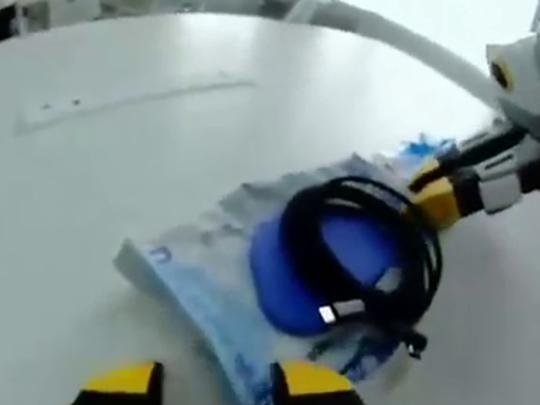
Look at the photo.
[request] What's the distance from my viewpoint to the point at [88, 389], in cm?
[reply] It's roughly 7.0 cm from the lens.
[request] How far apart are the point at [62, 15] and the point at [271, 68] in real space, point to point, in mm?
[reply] 2654 mm
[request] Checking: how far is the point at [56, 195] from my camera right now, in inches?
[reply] That's 6.6 in.
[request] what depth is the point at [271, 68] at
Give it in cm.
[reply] It's roughly 46.4 cm from the lens.
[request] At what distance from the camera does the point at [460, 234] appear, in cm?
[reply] The point at [460, 234] sits about 25.8 cm away.
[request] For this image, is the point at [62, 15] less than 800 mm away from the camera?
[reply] No
